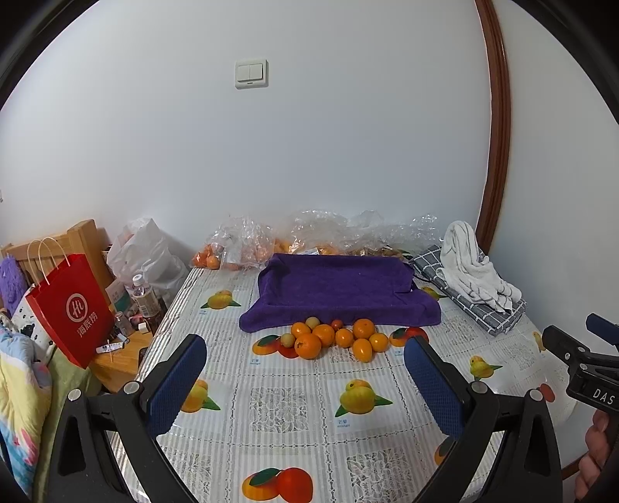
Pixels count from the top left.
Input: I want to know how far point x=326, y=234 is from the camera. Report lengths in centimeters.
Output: That's 64.1 centimeters.
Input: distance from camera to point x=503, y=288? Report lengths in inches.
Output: It's roughly 16.8 inches from the lens.
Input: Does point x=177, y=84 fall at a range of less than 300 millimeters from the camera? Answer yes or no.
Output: no
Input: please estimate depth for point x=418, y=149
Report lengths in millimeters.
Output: The camera is 583 millimeters from point x=418, y=149.
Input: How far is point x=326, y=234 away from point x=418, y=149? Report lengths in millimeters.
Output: Approximately 385 millimeters.
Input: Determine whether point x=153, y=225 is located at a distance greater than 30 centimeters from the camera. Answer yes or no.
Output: yes
